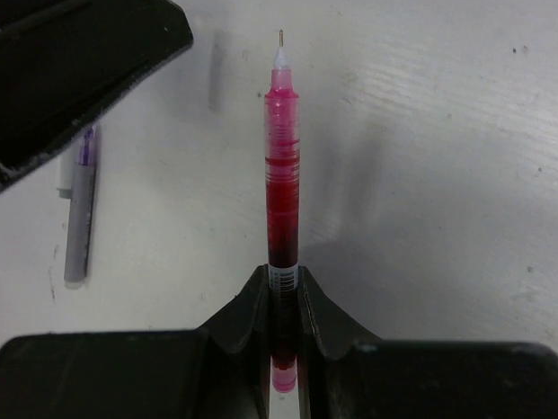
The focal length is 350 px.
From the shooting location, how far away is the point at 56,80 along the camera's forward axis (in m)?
0.090

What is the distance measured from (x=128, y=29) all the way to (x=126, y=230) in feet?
0.402

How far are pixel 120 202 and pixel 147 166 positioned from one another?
0.031m

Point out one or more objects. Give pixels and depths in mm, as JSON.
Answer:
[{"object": "red pen", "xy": [281, 168], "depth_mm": 101}]

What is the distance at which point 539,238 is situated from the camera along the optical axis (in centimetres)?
10.9

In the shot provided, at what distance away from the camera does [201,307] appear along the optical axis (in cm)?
18.0

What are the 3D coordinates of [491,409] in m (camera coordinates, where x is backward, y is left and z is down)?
(-0.029, -0.018, 0.017)

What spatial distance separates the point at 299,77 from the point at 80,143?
13.6 centimetres

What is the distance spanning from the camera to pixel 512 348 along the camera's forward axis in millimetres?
33

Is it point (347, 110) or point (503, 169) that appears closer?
point (503, 169)

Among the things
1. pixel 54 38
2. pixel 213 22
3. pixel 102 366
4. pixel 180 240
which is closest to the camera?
pixel 102 366

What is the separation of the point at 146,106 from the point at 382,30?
119 mm

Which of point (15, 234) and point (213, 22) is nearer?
point (213, 22)

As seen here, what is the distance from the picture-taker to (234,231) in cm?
16.5

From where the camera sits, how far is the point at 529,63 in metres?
0.105

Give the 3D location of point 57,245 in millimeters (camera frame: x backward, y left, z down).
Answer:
(-236, 147, 24)

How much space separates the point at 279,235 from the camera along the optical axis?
110 mm

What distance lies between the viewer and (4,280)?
0.905 feet
